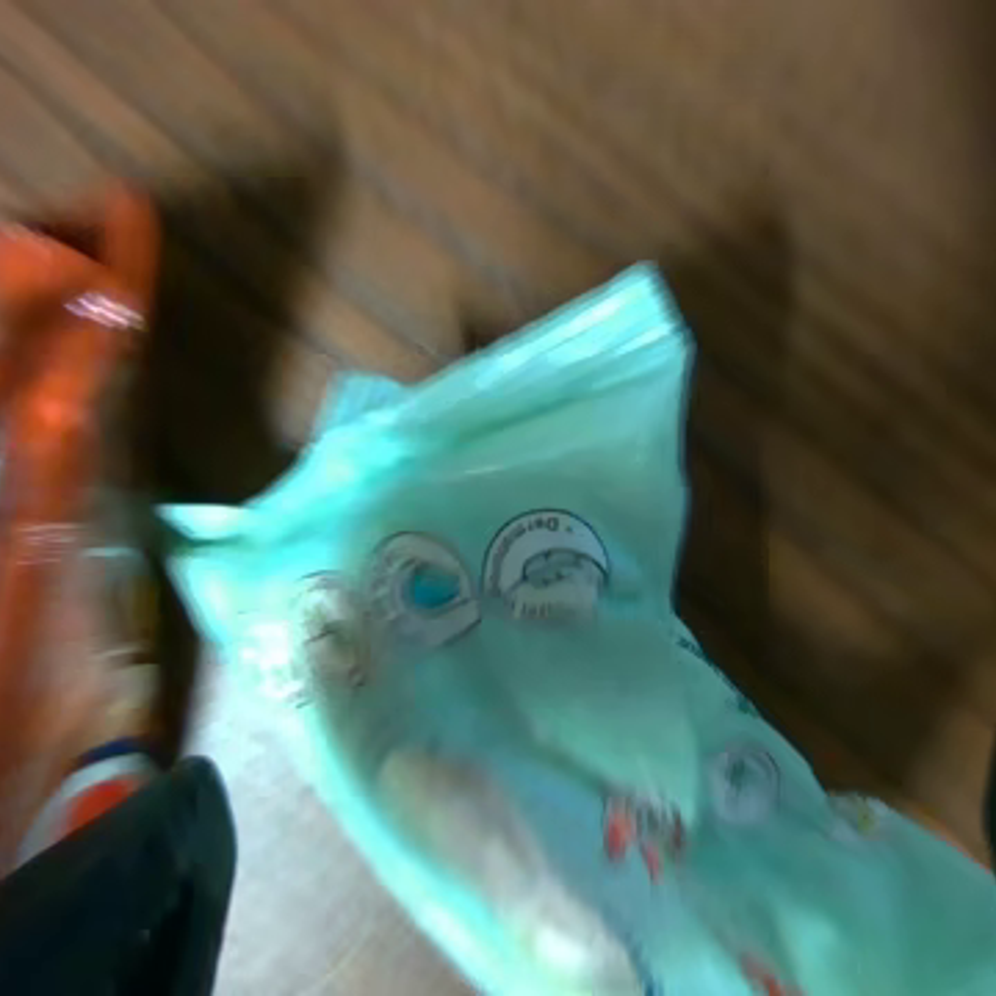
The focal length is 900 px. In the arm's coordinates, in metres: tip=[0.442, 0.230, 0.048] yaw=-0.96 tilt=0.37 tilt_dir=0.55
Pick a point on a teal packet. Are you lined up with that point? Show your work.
Teal packet: at (535, 690)
Where the gripper would land: (580, 771)
Gap right in the image ≈ -0.006 m
Gap up in the image ≈ 0.009 m
Image right, in the arm's axes = (cos(yaw), sin(yaw)) = (cos(-0.96), sin(-0.96)) = (0.574, -0.819)
Image up, in the arm's axes = (-sin(yaw), cos(yaw)) = (0.819, 0.574)
Move = gap right × image right + gap up × image up = -0.006 × (0.574, -0.819) + 0.009 × (0.819, 0.574) = (0.004, 0.010) m
Target = tip + move = (0.442, 0.230) + (0.004, 0.010) = (0.446, 0.240) m
Distance to move = √(0.004² + 0.010²) = 0.011 m
Lined up (within 0.02 m)? 0.011 < 0.02, so yes
